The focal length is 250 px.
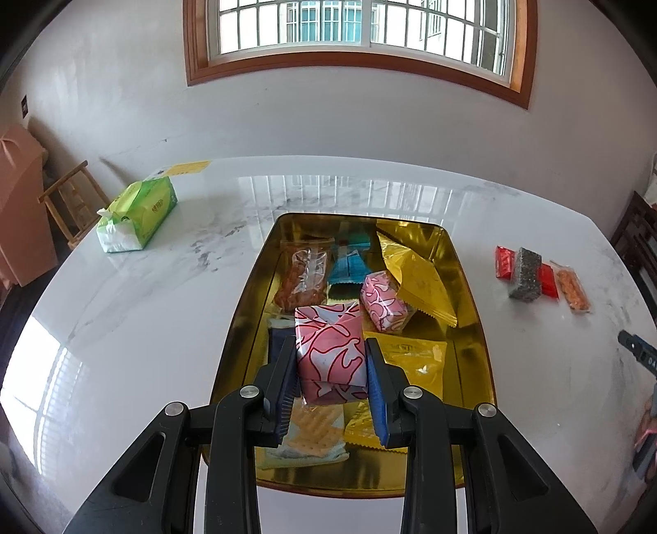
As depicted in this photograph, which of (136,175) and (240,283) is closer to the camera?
(240,283)

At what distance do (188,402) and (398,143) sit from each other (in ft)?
3.62

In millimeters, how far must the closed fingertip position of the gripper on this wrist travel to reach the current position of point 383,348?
71

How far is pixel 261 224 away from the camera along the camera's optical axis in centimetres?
32.7

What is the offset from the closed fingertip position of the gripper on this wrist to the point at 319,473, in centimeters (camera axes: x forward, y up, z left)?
(0.2, -9.6, 0.7)

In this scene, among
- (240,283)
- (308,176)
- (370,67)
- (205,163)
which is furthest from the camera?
(370,67)

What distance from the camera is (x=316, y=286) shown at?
22.6cm

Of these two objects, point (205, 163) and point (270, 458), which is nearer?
point (270, 458)

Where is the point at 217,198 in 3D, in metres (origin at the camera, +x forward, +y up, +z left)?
(0.383, 0.135, 0.189)

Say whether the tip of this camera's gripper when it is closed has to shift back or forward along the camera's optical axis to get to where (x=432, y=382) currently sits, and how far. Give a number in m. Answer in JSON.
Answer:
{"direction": "forward", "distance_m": 0.033}

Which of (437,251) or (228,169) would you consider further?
(228,169)

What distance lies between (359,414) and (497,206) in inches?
17.62

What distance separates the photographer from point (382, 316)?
20.1 cm

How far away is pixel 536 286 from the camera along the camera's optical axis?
0.22 meters

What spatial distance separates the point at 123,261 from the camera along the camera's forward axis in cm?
27.8

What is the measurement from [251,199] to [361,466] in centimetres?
37.8

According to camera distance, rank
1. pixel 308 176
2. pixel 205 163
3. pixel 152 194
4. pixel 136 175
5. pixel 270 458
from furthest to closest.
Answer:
pixel 136 175, pixel 205 163, pixel 308 176, pixel 152 194, pixel 270 458

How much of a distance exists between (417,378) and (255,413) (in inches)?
5.17

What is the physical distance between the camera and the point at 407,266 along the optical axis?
0.20m

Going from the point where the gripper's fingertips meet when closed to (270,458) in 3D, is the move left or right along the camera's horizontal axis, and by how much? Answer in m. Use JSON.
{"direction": "left", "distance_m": 0.037}

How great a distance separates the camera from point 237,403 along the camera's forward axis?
6.8 cm

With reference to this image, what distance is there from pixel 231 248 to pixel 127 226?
17.0cm

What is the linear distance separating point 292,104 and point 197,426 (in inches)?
42.87

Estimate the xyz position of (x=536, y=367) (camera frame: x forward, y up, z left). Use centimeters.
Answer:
(18.1, -9.0, -20.9)

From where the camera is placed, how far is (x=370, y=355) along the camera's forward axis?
0.10 metres

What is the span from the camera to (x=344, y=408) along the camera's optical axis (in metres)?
0.16

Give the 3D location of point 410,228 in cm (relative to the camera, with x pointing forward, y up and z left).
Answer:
(24.9, 5.1, -8.3)
